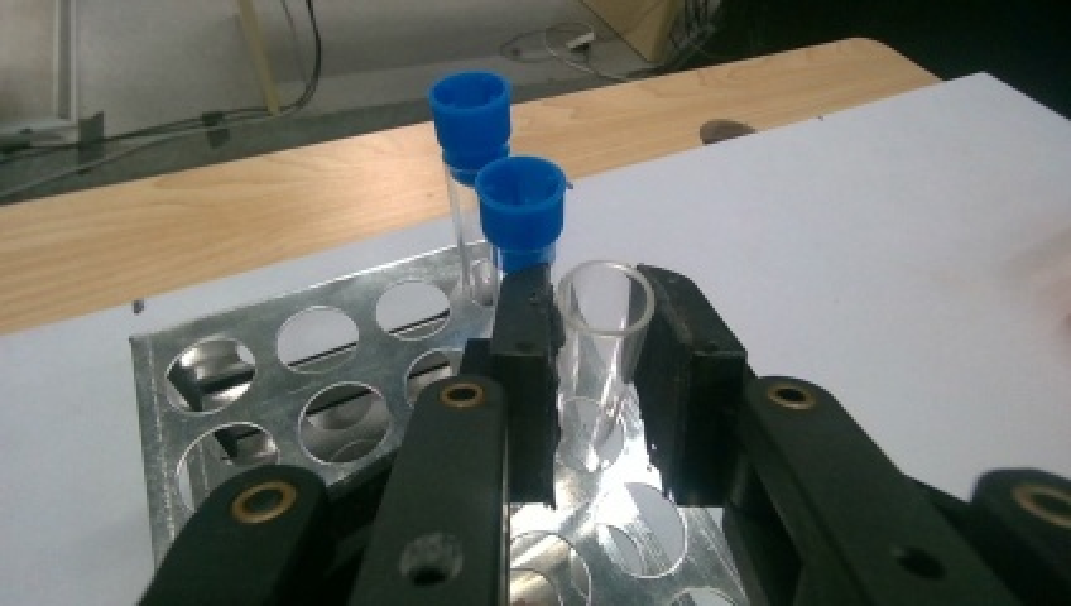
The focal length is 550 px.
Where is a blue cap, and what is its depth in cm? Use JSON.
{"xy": [521, 180], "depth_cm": 8.5}
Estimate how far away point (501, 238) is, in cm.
8.4
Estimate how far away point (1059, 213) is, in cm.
32.9
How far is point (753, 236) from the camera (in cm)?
28.4
